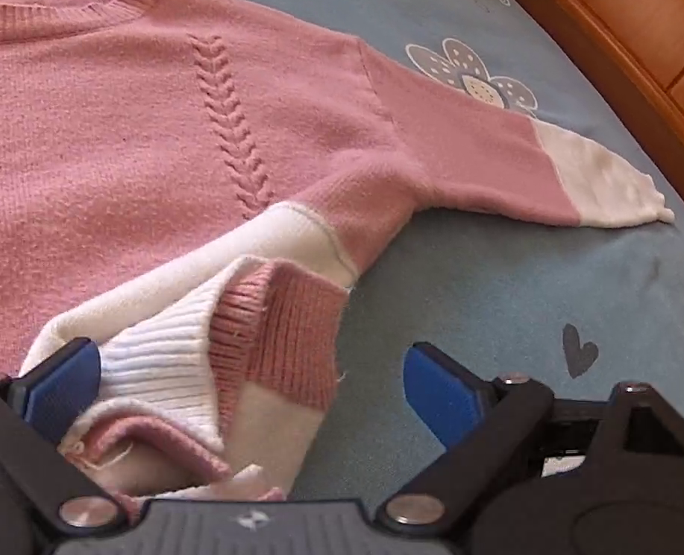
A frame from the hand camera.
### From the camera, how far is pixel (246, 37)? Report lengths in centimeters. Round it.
I'd say 32 centimeters.

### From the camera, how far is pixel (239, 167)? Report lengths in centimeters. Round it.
I'd say 26 centimeters.

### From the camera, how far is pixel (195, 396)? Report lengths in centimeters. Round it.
I'd say 14 centimeters.

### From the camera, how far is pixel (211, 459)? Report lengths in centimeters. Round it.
I'd say 13 centimeters.

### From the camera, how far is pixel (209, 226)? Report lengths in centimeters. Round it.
I'd say 24 centimeters.

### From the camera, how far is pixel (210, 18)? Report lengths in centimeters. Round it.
I'd say 31 centimeters.

